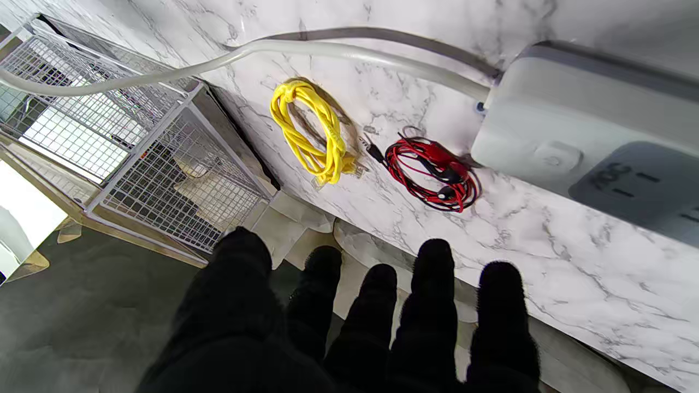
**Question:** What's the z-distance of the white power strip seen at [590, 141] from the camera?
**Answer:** 4.1 inches.

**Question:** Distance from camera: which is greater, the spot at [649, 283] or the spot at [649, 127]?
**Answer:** The spot at [649, 283].

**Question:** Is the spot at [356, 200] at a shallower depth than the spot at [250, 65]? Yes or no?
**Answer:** No.

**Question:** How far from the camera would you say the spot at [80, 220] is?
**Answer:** 11.0 inches.

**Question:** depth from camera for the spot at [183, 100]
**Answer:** 12.4 inches.

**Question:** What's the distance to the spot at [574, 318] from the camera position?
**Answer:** 13.1 inches.

